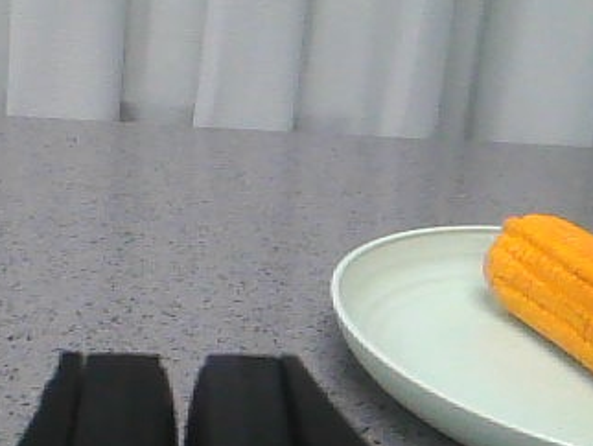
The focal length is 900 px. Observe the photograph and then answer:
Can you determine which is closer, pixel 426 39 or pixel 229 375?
pixel 229 375

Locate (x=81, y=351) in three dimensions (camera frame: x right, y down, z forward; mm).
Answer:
(-82, 49, 340)

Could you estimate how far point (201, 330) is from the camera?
1.221ft

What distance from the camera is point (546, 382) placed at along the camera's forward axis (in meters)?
0.354

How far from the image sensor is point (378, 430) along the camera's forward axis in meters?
0.313

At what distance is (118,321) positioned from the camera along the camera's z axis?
1.218 feet

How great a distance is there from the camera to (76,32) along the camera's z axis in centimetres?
67.5

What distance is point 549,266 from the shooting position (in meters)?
0.378

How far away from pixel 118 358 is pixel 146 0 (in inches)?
24.25

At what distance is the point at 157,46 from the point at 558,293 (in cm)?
41.9

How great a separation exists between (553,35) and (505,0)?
0.157 ft

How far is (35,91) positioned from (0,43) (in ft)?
0.156

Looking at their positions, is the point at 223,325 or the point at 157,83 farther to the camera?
the point at 157,83

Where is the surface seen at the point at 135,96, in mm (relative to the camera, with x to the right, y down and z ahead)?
(-129, -101, 712)

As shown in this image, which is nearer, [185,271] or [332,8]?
[185,271]

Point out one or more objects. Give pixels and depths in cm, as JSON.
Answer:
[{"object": "plate", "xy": [424, 351], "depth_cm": 36.6}]

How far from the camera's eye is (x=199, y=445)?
98 mm

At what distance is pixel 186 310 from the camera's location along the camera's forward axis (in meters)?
0.388
